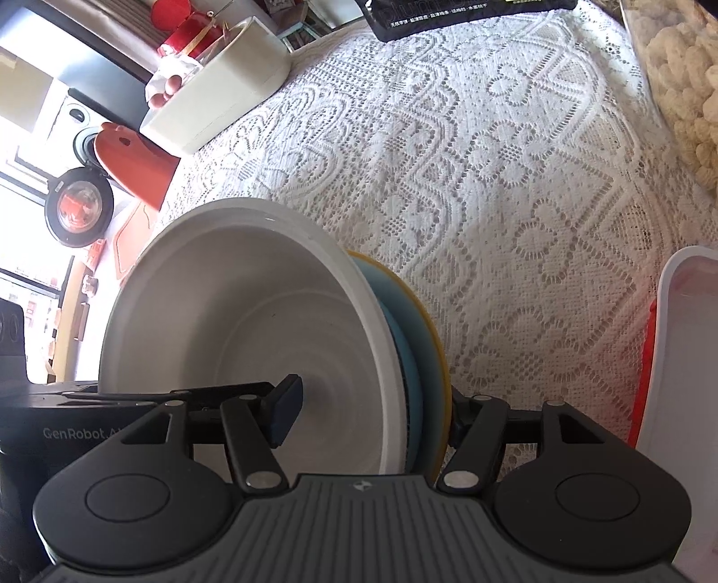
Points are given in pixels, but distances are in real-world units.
Based on this photo, what's the distance between point x=273, y=538 and point x=107, y=215?
Close to 229.1 cm.

Distance between point x=623, y=268 and point x=192, y=241 please
Best guess: 20.8 cm.

distance camera point x=107, y=215
Around 159.6 cm.

How far is point x=109, y=204 to point x=460, y=61?
217.2 cm

Which object has the greater depth, point x=192, y=227 or point x=109, y=204?
The farther one is point x=109, y=204.

Report the depth difference of point x=623, y=268 with respect to point x=192, y=241.
About 2.4 cm further away.

point x=460, y=61 or point x=273, y=538 nearer to camera
The nearer one is point x=273, y=538.

